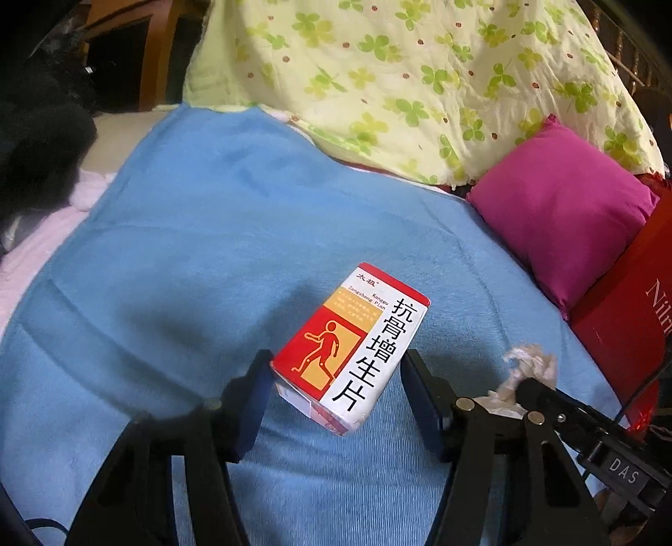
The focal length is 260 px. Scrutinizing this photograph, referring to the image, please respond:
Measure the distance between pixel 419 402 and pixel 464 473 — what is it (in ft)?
0.134

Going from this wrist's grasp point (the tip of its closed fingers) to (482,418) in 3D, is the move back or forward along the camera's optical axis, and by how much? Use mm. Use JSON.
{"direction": "back", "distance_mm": 66}

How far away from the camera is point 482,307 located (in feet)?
0.828

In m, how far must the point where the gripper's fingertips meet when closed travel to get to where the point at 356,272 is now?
0.046

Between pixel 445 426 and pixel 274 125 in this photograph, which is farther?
pixel 274 125

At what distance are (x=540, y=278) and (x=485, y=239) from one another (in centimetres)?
12.7

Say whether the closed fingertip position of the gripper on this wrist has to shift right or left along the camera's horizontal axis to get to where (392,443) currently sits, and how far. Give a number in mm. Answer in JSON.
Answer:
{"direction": "right", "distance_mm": 37}

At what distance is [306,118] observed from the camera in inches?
19.88

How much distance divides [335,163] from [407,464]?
47.3 cm

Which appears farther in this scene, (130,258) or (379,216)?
(379,216)

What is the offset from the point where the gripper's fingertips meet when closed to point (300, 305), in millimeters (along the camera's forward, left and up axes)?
(74, 28, 21)

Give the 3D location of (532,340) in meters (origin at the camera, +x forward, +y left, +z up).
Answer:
(0.237, -0.235, -0.063)

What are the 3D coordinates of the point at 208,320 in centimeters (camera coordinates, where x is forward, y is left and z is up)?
(17.4, 9.4, -2.4)

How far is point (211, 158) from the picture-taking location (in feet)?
1.009

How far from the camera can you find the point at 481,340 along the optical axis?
21.9 cm

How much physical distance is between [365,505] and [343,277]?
0.621 feet

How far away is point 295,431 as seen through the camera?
0.460 ft

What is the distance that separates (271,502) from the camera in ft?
0.341

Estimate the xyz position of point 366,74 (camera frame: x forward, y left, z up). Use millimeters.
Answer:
(528, -85, 590)

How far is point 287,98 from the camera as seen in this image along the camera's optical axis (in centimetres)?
48.7

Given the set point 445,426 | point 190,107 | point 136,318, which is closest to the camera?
point 445,426

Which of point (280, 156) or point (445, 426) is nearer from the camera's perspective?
point (445, 426)

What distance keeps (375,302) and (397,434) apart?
95mm

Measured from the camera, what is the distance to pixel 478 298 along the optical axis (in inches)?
10.28

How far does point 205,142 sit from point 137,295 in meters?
0.267

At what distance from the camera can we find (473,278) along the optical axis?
287mm

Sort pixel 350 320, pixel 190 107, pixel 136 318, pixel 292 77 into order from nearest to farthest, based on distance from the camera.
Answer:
pixel 350 320 → pixel 136 318 → pixel 190 107 → pixel 292 77
